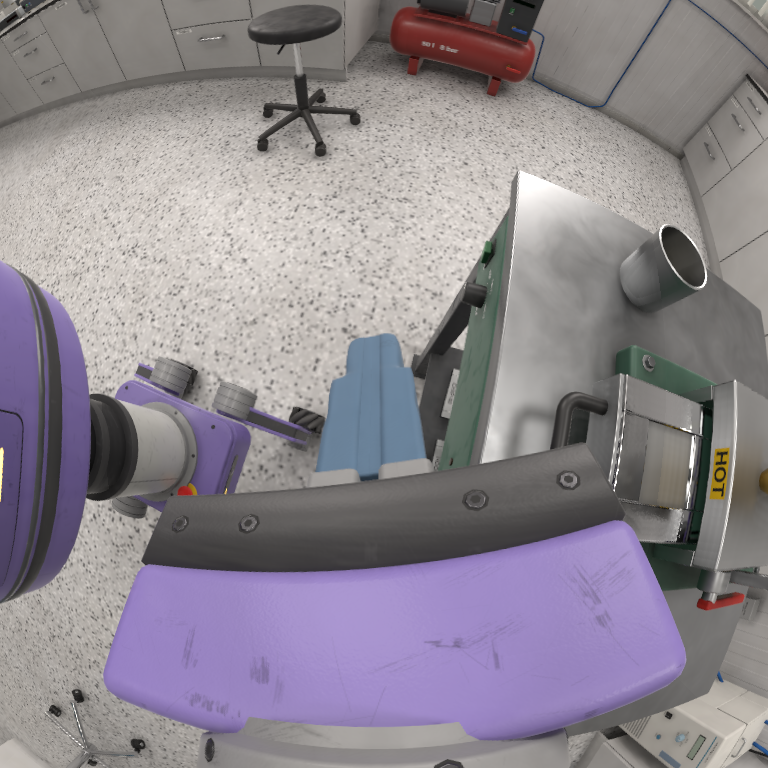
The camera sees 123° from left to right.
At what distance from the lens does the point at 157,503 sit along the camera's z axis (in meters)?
0.582

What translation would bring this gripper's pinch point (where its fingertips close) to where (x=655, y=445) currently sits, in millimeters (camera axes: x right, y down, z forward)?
(202, 54, 55)

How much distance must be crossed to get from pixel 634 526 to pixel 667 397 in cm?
10.0

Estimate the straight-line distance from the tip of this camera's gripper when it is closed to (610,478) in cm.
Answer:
17.6

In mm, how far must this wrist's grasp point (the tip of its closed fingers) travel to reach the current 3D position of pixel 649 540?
229

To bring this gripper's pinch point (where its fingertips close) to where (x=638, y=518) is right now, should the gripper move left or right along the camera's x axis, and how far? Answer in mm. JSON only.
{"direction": "right", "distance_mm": 178}

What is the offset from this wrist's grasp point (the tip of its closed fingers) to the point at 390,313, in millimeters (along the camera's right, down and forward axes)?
(23, -214, 965)

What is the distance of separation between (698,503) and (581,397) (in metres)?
0.146

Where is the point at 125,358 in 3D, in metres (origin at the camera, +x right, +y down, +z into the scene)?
(-0.899, -0.089, 1.024)

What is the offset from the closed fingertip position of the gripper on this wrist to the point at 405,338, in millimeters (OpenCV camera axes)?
(69, -132, 952)

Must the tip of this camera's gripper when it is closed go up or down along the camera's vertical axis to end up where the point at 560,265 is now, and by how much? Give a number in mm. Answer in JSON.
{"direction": "up", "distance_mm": 107}

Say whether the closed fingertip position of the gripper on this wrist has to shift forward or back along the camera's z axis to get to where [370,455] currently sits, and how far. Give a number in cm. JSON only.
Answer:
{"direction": "back", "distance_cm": 6.5}

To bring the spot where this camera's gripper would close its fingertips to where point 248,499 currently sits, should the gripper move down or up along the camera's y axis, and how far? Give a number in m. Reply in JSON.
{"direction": "down", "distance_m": 0.033}

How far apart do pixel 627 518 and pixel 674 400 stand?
10.0cm

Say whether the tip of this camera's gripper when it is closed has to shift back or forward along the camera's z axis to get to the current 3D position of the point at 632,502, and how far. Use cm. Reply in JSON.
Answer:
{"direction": "forward", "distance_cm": 4.2}

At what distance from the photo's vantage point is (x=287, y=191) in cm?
119.4

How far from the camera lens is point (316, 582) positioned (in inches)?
1.98

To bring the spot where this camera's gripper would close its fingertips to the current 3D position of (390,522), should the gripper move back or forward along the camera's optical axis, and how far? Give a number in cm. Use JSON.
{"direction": "back", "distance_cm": 9.4}

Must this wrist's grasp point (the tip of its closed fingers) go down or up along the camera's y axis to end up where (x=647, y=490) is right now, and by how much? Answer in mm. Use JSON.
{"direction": "down", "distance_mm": 85}

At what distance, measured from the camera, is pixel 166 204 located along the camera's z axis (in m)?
1.157
